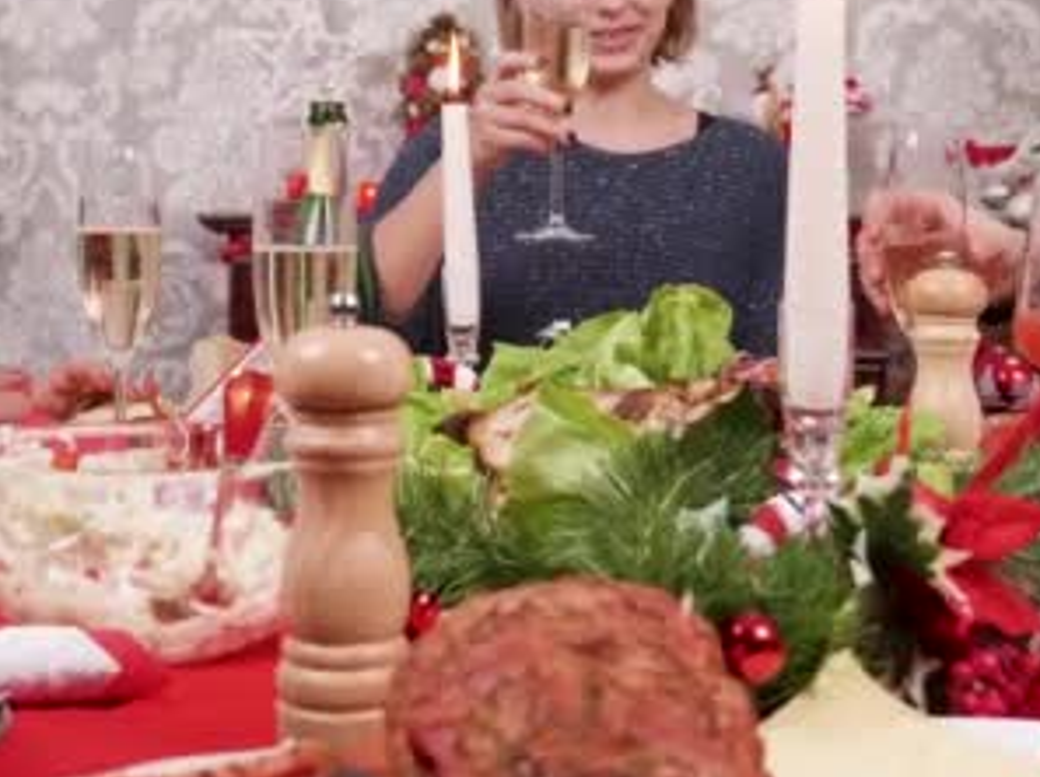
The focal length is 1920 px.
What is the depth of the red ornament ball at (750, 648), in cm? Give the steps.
Endpoints: (754, 610), (754, 687)
Physical span ≈ 2.9 cm
Apparent span = 687 − 610 = 77 px
Distance = focal length × physical span / apparent span = 1920 × 2.9 / 77 = 72.3 cm
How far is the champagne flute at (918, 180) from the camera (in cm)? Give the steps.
Endpoints: (900, 121), (903, 322)
Physical span ≈ 13.9 cm
Apparent span = √((903 − 900)² + (322 − 121)²) = 201 px
Distance = focal length × physical span / apparent span = 1920 × 13.9 / 201 = 132.8 cm
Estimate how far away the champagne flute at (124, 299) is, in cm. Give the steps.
Endpoints: (115, 148), (126, 416)
Physical span ≈ 25.2 cm
Apparent span = √((126 − 115)² + (416 − 148)²) = 268 px
Distance = focal length × physical span / apparent span = 1920 × 25.2 / 268 = 180.5 cm
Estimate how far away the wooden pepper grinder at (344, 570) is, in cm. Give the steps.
Endpoints: (352, 324), (352, 764)
Physical span ≈ 17.1 cm
Apparent span = 764 − 324 = 440 px
Distance = focal length × physical span / apparent span = 1920 × 17.1 / 440 = 74.6 cm
